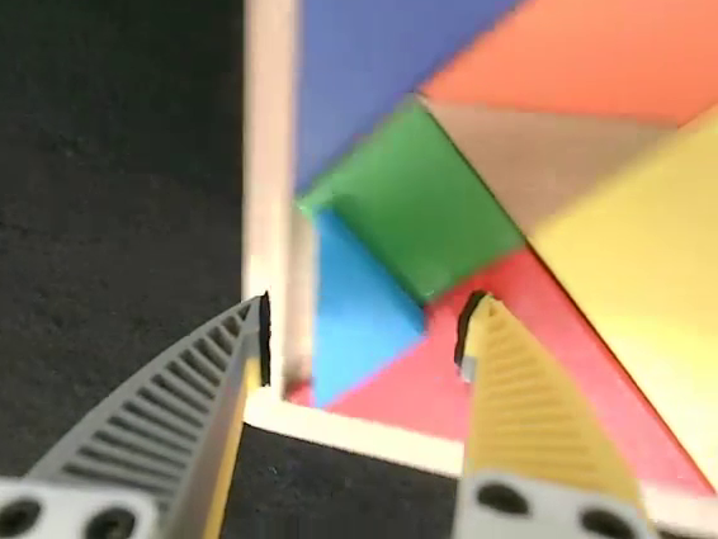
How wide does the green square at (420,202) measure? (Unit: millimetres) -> ~40 millimetres
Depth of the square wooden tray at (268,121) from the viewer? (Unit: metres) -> ~0.139 metres
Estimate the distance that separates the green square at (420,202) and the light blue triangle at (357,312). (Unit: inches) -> ~1.2 inches
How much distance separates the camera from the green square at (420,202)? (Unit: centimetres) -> ~13.3 centimetres
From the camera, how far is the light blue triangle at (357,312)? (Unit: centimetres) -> ~14.1 centimetres
